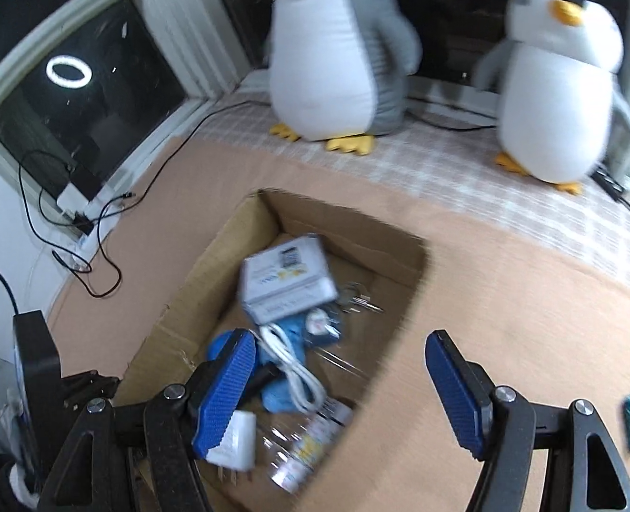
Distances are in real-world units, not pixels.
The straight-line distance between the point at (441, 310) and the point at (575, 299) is 12.9 centimetres.
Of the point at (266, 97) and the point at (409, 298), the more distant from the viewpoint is the point at (266, 97).
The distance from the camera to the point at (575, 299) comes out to 17.6 centimetres.
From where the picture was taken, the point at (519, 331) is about 18.5 centimetres away.
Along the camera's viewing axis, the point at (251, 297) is 20.4 centimetres out.
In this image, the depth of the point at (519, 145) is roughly 22.3 centimetres.
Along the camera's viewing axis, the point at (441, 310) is 21.5 centimetres out.
